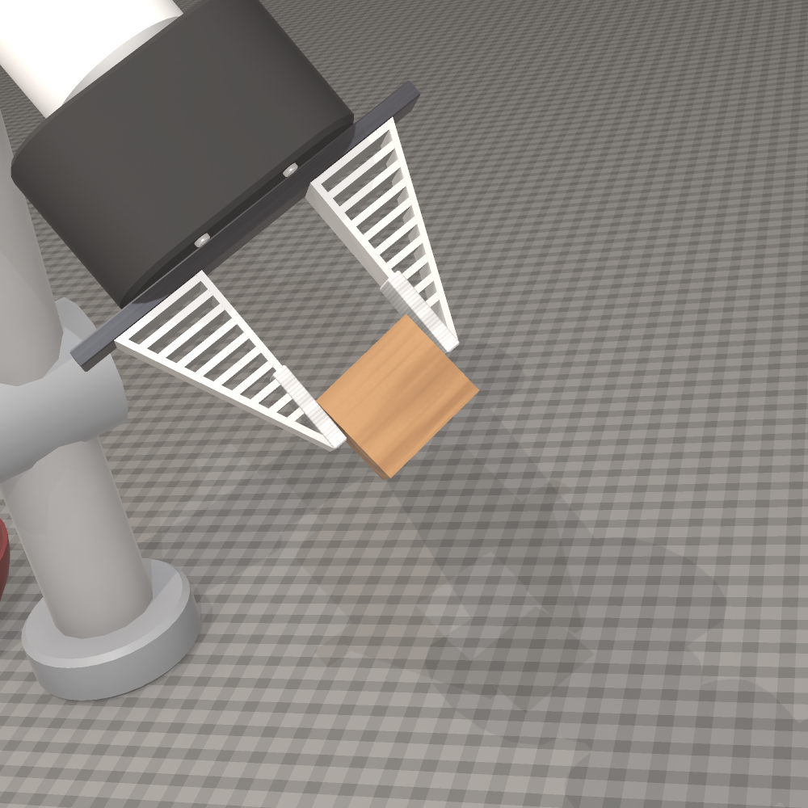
1. At what distance from the camera does the spot at (162, 571) appear, in cm? Don't use digits.
Ninety-three centimetres.
2. Checking: how far is the block located at (396, 397) from my camera right now, in cm? Don't use digits.
Forty-two centimetres.
3. What depth would a depth sensor at the camera report for the spot at (70, 125), in cm? Don't use digits.
Thirty-nine centimetres.
4. depth from camera for the spot at (274, 564)
[cm] Don't use digits.
Ninety-eight centimetres.
5. camera to the spot at (699, 781) distance pls
[cm] Don't use digits.
Seventy-two centimetres.
6. Tell me how far into the scene the spot at (180, 599) sits, measured from the camera. [cm] Don't use digits.
Ninety centimetres.
7. distance from camera to the spot at (296, 389), in cm? Don't use digits.
Forty-one centimetres.
